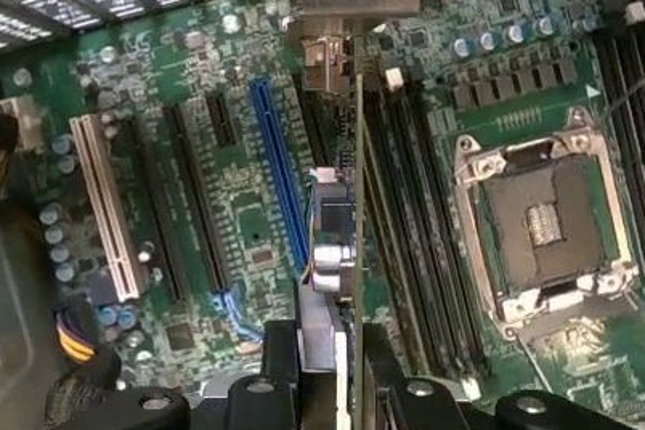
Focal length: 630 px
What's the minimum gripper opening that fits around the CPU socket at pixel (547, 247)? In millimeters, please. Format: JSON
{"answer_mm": 77}
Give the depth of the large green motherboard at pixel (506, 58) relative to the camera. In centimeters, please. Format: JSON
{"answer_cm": 29.7}
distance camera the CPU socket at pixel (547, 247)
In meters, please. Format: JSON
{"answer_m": 0.299}
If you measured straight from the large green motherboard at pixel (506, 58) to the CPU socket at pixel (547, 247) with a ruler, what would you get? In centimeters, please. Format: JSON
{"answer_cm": 9.2}
